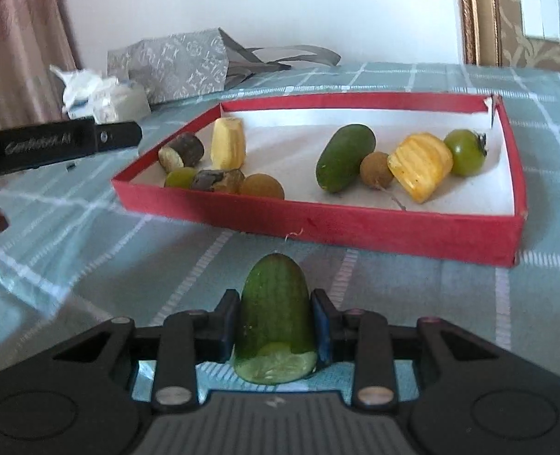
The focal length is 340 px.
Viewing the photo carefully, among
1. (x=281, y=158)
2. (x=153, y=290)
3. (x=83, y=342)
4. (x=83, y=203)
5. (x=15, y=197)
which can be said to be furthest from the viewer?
(x=15, y=197)

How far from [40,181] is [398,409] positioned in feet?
1.89

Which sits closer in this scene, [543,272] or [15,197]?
[543,272]

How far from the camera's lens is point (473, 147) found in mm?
210

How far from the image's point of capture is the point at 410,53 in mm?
667

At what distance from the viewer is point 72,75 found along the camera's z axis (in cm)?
49.6

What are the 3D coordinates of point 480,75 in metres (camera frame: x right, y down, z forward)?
(0.319, -0.235, 0.439)

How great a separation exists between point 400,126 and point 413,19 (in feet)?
1.63

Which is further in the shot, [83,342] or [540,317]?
[540,317]

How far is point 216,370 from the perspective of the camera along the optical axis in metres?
0.15

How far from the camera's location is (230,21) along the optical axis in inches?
30.55

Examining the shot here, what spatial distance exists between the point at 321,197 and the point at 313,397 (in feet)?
0.65

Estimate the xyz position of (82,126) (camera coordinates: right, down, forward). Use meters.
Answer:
(-0.094, -0.047, 0.140)

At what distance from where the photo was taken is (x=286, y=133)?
355 millimetres

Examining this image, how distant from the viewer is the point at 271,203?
200mm

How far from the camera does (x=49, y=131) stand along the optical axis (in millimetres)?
128

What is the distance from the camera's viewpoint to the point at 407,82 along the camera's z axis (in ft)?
1.47

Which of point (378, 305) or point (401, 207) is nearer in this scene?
point (378, 305)

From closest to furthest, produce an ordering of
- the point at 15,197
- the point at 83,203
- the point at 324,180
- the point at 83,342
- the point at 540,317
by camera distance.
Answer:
the point at 83,342 < the point at 540,317 < the point at 324,180 < the point at 83,203 < the point at 15,197

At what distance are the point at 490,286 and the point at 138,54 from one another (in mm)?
680

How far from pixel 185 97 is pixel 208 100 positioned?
0.158 ft

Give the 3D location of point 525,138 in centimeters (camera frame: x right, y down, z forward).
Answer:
(24.1, -8.3, 26.5)

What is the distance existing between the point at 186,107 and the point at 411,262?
50.1cm
